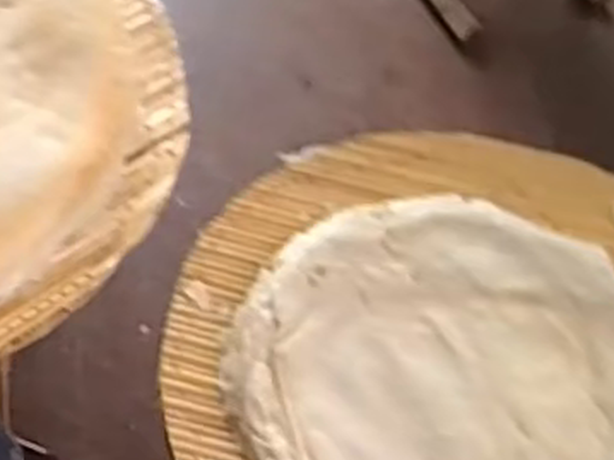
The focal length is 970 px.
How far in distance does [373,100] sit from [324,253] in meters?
0.62

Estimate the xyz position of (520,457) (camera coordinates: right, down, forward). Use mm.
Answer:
(151, 169, 760)

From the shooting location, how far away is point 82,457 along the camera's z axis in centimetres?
100.3

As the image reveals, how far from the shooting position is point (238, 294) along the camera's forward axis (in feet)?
2.66

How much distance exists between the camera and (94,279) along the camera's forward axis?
22.04 inches

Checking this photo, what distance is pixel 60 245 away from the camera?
56.2 cm

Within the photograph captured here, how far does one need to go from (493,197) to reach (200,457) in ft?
1.23

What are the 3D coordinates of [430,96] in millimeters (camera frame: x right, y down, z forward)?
(153, -176, 1419)

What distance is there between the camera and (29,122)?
1.879ft

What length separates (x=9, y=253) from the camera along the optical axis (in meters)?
0.53

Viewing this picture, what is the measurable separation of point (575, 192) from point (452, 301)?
0.18m

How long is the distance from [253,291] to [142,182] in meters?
0.22

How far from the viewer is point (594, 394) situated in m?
0.81

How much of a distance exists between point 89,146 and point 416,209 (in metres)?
0.37

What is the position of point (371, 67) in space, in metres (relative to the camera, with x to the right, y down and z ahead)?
(0.078, -0.223, 1.444)

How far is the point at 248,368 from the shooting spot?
29.53 inches

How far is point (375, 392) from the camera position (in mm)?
759
